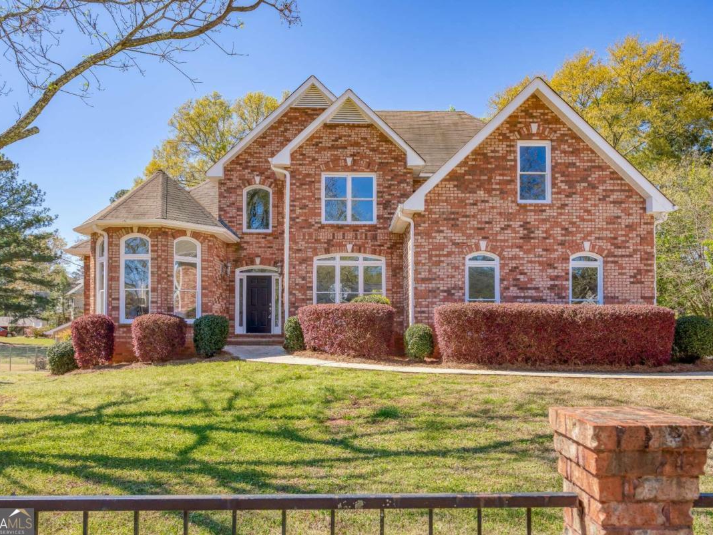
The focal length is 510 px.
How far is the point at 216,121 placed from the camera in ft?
110

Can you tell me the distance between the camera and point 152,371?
1136 cm

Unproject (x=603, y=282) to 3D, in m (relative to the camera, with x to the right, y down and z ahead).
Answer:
(6.78, 0.40, 14.04)

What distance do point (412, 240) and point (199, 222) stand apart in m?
6.40

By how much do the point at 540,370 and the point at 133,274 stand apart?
11236 mm

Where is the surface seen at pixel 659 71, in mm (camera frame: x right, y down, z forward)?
(17271, -11200, 29226)

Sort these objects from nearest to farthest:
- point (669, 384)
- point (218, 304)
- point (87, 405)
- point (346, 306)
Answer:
1. point (87, 405)
2. point (669, 384)
3. point (346, 306)
4. point (218, 304)

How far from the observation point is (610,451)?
6.84ft

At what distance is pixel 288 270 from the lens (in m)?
16.2

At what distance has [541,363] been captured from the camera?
11.9 m

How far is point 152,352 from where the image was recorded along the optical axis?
42.1 ft

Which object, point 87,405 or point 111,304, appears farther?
point 111,304

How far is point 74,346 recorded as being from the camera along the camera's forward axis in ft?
43.5

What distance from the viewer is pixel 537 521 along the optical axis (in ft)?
13.9

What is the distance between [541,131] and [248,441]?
11954 millimetres

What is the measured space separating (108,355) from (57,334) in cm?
1051

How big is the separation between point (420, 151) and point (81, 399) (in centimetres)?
1365

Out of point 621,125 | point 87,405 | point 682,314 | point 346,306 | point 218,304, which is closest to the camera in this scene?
point 87,405

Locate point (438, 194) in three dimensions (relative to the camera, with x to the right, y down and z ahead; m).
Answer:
(2.27, -2.01, 14.10)

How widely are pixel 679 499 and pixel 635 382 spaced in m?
8.95

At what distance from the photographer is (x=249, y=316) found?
1805 centimetres

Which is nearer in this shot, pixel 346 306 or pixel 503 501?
pixel 503 501

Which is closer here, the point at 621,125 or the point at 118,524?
the point at 118,524
